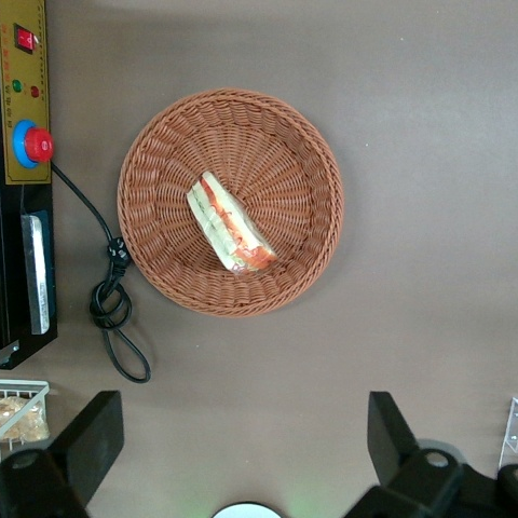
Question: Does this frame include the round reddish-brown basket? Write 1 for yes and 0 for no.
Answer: 1

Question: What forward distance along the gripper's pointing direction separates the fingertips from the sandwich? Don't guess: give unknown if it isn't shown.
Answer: around 35.1 cm

